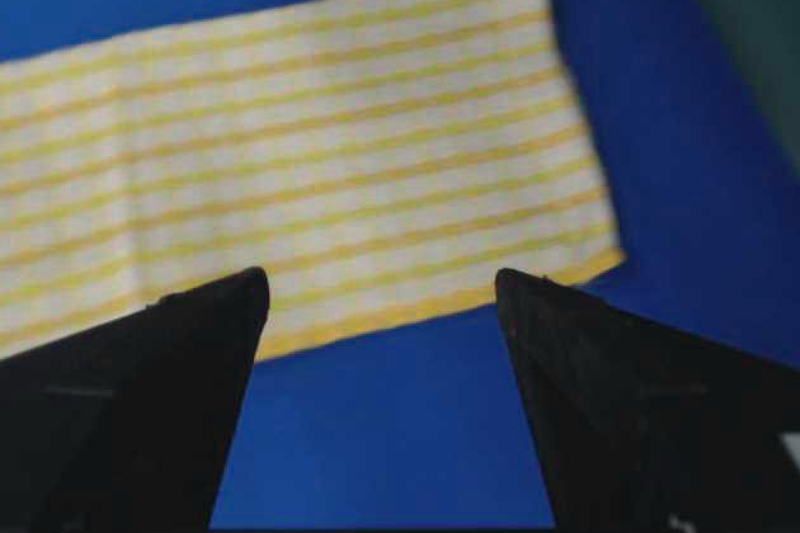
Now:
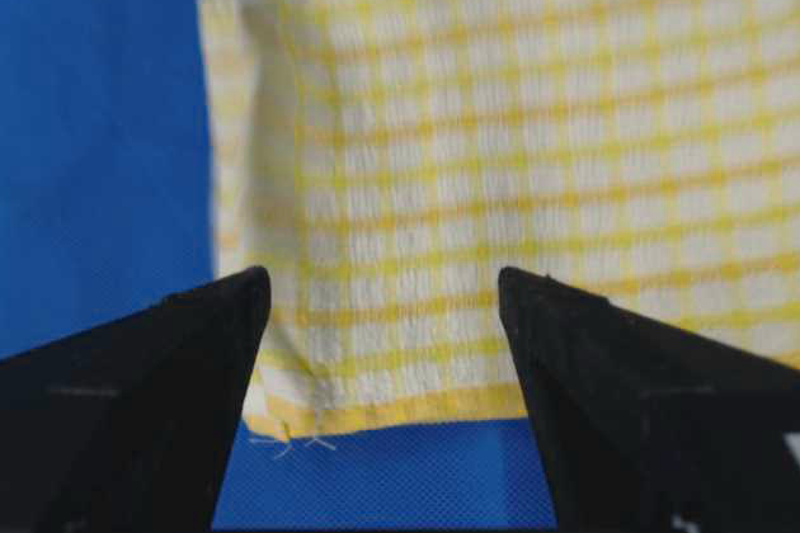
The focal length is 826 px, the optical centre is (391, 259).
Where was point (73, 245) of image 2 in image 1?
out of view
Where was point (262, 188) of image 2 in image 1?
out of view
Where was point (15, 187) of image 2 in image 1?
out of view
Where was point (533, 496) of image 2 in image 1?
out of view
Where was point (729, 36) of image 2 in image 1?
[28, 196]
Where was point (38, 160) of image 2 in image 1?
out of view
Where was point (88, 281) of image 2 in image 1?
out of view
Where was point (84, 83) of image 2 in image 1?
out of view
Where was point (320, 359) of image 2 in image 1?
out of view
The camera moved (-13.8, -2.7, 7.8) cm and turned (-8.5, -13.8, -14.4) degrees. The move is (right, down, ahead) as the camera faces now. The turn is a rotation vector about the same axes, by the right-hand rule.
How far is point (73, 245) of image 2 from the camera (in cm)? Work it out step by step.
Match in image 1: out of view, so can't triangulate
Estimated depth: about 24.8 cm
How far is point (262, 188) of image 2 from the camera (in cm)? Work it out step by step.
Match in image 1: out of view, so can't triangulate
Estimated depth: about 23.6 cm
